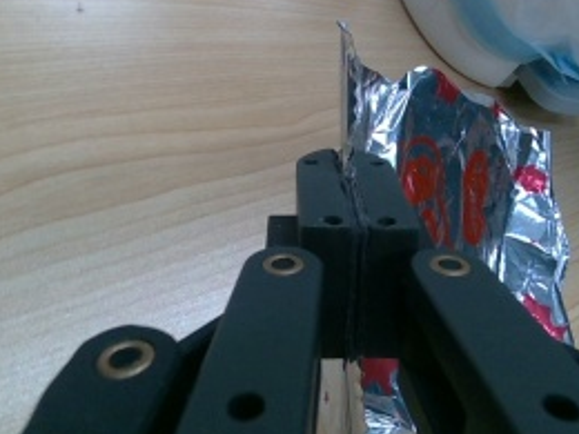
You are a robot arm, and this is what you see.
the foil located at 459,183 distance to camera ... 13.6 cm.
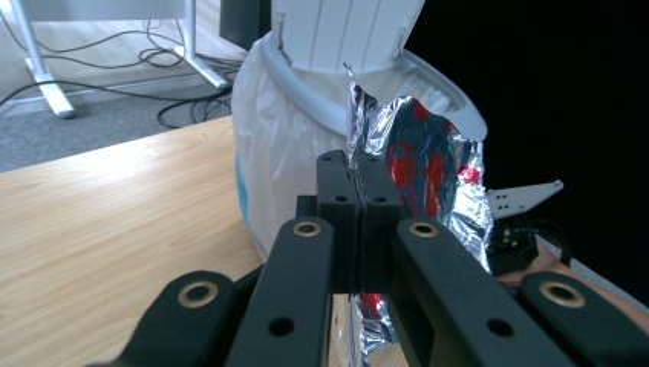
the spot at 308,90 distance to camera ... 24.1 cm.
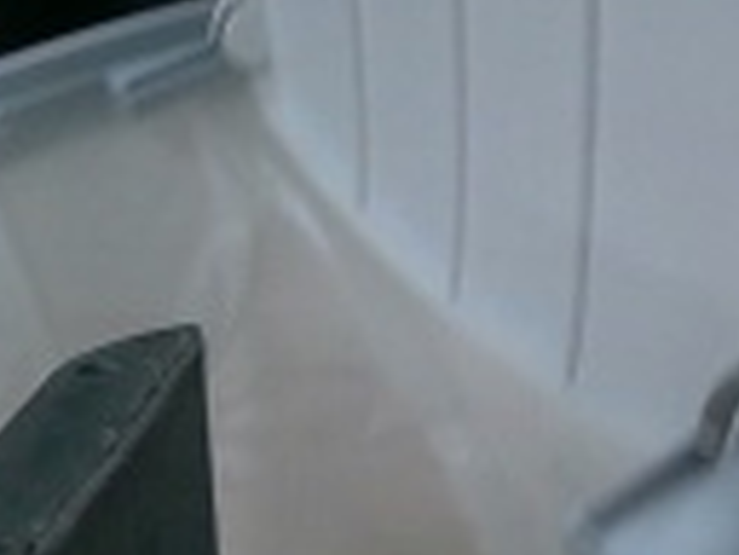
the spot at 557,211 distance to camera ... 18.9 cm.
